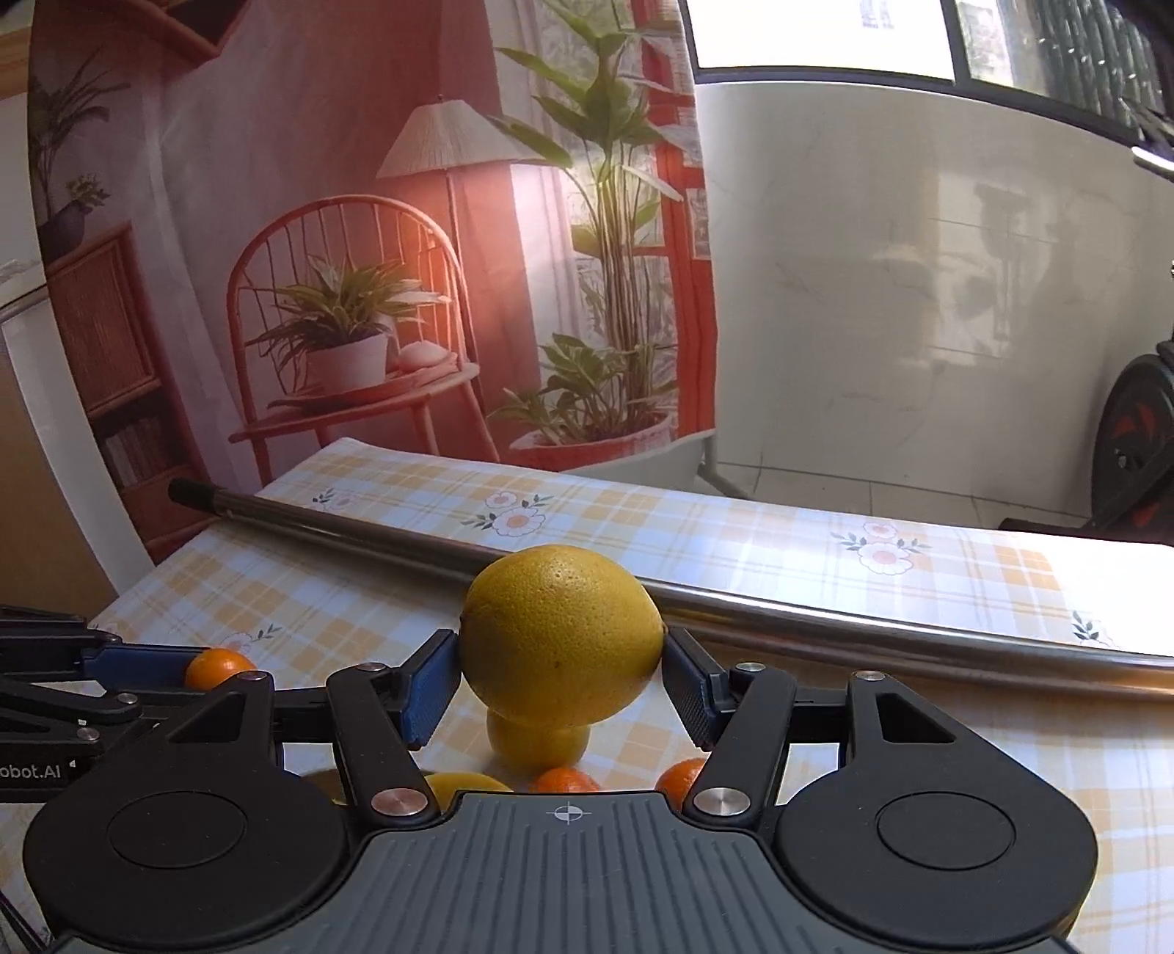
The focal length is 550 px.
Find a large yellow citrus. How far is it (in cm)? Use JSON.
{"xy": [560, 630], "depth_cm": 12.4}
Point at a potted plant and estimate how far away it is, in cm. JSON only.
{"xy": [340, 319], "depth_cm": 81.6}
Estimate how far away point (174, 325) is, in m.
0.71
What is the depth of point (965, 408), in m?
1.04
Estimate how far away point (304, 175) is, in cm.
67.9
